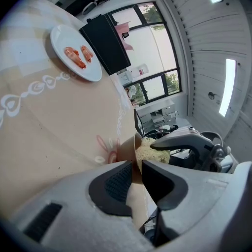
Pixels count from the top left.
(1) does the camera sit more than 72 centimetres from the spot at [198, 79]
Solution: yes
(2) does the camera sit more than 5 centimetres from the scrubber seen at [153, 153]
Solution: yes
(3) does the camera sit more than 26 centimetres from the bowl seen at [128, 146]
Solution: no
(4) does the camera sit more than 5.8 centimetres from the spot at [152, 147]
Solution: yes
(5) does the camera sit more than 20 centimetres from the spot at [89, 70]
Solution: no
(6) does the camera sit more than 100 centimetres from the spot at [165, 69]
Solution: yes
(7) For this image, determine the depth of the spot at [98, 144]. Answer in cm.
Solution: around 11.6 centimetres
